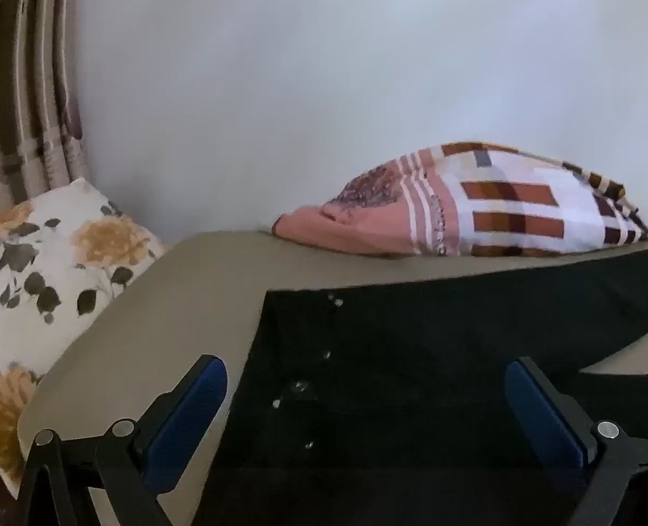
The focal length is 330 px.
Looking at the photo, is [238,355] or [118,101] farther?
[118,101]

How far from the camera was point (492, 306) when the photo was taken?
1.243ft

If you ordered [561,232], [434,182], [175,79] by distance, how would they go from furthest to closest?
[175,79] → [434,182] → [561,232]

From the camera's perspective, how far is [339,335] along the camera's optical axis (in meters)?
0.367

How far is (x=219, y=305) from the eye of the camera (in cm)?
47.8

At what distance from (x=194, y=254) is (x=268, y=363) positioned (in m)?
0.381

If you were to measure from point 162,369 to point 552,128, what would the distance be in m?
0.826

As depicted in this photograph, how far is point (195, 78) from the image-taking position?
666 millimetres

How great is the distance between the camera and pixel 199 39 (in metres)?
0.613

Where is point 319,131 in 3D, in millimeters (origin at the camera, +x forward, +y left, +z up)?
(674, 15, 284)

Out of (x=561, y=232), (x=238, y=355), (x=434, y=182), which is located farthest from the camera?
(x=434, y=182)

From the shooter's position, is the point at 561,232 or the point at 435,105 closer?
the point at 561,232

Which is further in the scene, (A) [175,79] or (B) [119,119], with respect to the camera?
(B) [119,119]

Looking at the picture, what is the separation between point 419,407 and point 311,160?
0.586 m

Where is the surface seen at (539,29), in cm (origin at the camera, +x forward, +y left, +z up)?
(43.6, -42.3, 48.8)

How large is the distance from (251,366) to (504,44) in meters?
0.719

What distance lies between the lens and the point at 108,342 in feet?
1.367

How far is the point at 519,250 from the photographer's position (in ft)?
1.544

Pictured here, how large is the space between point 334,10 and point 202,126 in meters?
0.413

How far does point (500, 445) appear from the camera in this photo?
0.695ft

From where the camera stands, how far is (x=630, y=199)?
533mm

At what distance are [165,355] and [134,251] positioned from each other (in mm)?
321

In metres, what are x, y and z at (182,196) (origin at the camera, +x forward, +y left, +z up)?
(0.833, 0.392, 0.180)
